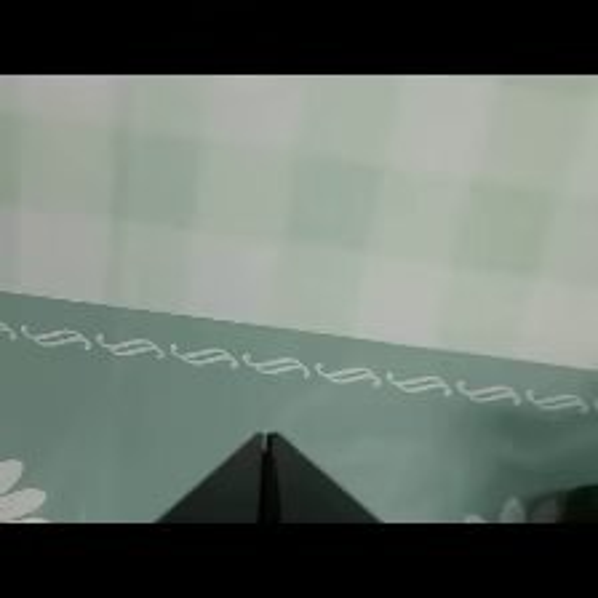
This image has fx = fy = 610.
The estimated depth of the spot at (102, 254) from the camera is 293 millimeters.
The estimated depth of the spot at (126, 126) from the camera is 275 millimeters.
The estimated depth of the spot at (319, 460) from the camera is 329 millimeters.
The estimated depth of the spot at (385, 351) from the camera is 310 millimeters.
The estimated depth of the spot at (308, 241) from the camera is 292 millimeters.
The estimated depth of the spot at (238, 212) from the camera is 287 millimeters.
